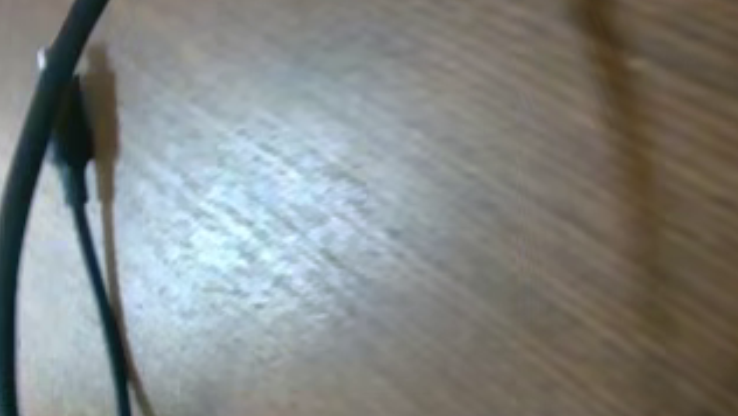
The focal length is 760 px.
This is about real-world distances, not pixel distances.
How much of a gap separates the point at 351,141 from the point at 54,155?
108mm

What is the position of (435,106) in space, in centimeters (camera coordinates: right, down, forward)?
(1.1, -1.7, 13.1)

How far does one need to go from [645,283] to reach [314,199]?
6.7 cm

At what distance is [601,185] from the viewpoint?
0.11m

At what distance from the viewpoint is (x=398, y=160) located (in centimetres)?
13.6

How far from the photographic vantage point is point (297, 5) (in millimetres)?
150

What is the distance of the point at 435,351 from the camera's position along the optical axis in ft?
0.44

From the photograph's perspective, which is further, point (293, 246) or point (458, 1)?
point (293, 246)

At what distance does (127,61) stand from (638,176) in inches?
5.23

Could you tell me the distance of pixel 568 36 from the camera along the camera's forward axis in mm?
114

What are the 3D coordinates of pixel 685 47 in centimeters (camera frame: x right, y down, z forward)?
(4.2, -2.1, 10.3)

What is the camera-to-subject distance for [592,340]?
11.4 centimetres

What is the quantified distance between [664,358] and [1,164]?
0.702 feet

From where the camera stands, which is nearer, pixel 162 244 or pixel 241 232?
pixel 241 232

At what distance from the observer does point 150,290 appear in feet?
0.63

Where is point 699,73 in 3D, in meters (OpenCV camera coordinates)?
(0.044, -0.018, 0.102)

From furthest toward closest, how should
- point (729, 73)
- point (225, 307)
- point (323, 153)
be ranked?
point (225, 307)
point (323, 153)
point (729, 73)

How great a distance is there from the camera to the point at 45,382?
0.24 m

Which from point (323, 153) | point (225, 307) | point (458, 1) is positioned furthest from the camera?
point (225, 307)

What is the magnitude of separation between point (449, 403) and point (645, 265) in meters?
0.04

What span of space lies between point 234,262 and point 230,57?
1.77 inches

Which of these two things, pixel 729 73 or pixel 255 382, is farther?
pixel 255 382

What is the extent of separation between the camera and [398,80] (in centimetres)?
13.5
